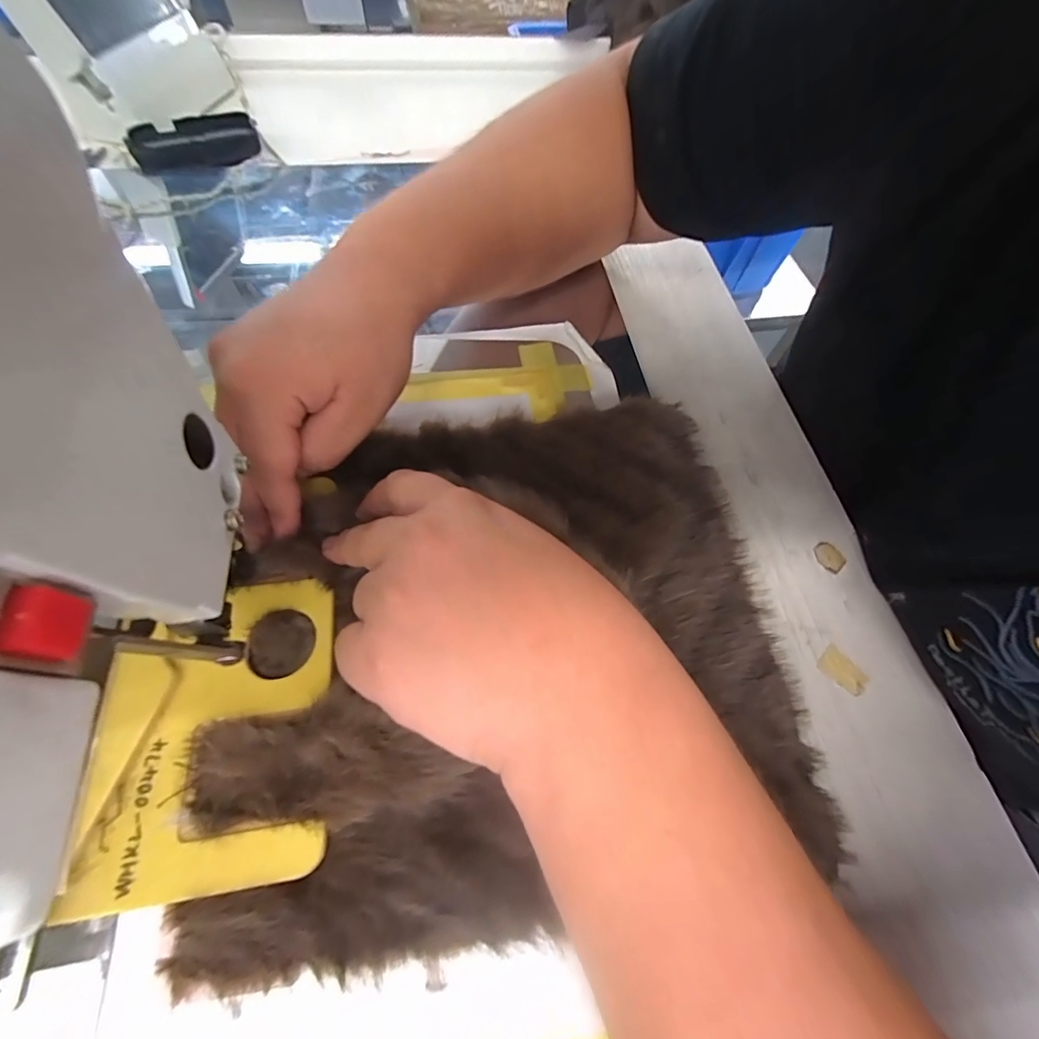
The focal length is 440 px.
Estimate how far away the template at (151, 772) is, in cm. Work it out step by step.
Endpoints: (236, 589), (236, 891)
Actual span: about 13.0 cm
Span in pixels = 891 - 589 = 302 px
Depth = focal length * actual span / span in pixels = 440 * 13.0 / 302 = 18.9 cm
